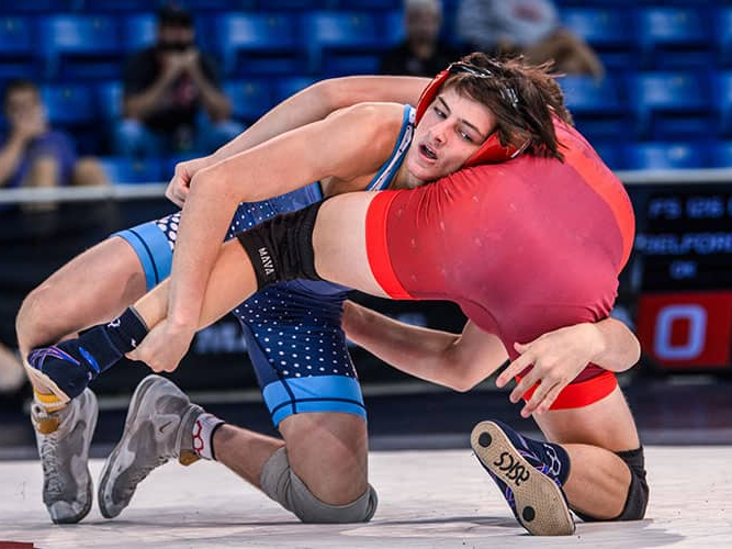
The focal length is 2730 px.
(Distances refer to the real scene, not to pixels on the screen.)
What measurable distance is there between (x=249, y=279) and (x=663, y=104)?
32.2ft

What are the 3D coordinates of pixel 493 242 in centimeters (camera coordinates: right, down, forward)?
(25, -6, 534)

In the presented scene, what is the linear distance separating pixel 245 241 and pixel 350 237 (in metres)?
0.29

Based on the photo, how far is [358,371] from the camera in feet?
38.1

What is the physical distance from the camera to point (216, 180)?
216 inches

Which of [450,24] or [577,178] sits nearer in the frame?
[577,178]

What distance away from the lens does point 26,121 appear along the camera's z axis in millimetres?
12346

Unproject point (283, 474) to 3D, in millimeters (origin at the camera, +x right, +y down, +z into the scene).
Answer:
(-195, 475, 6460)

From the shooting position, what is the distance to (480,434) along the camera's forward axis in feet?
16.9

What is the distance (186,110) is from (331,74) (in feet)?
5.19

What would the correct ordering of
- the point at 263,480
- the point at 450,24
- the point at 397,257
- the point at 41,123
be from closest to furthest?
the point at 397,257, the point at 263,480, the point at 41,123, the point at 450,24

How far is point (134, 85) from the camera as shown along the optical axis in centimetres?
1321

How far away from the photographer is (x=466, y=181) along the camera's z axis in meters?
5.43

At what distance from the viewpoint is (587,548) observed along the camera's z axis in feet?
16.0

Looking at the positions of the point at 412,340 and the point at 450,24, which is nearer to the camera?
the point at 412,340

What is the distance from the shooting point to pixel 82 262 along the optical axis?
19.9 ft

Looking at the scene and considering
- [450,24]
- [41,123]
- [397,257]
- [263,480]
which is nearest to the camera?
[397,257]

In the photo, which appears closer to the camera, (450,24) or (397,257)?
(397,257)

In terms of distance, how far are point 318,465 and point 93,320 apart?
67cm

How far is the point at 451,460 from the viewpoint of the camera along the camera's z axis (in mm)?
8360

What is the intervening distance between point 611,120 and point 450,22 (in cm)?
112

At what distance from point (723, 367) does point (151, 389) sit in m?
5.75

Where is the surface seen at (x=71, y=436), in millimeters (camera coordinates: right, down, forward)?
(-697, 384, 6459)
